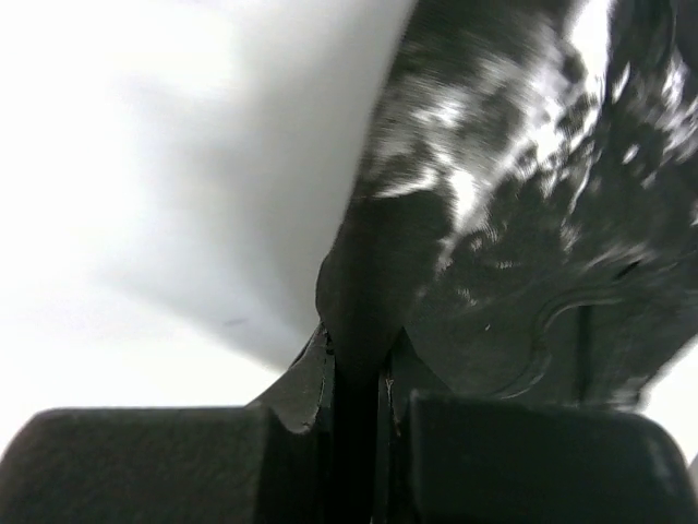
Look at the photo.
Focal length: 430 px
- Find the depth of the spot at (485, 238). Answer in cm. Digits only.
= 24.5
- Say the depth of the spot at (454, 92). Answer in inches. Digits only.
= 8.0
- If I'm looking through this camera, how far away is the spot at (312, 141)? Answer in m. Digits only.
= 0.211
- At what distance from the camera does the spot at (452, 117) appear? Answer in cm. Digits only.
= 21.0
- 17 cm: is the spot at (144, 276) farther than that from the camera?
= yes
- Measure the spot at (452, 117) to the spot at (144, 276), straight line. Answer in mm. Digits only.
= 177
